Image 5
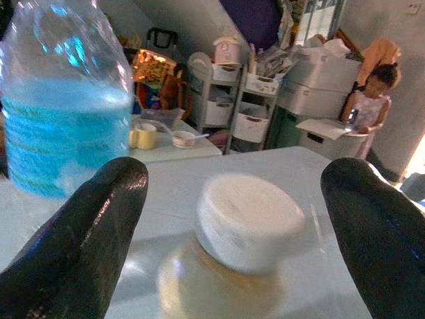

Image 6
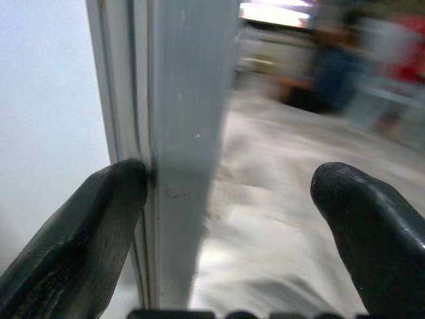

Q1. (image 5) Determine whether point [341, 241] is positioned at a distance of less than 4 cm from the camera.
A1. No

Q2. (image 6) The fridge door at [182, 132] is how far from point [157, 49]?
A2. 2.6 cm

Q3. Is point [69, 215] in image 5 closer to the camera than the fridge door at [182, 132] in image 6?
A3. Yes

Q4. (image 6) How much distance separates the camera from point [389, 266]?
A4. 6.6 cm

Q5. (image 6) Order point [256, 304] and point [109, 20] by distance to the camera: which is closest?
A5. Point [109, 20]

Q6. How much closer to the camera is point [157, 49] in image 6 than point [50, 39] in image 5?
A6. 5.3 cm

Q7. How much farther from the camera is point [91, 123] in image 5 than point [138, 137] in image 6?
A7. 4.1 cm

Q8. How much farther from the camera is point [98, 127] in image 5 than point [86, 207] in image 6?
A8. 7.0 cm

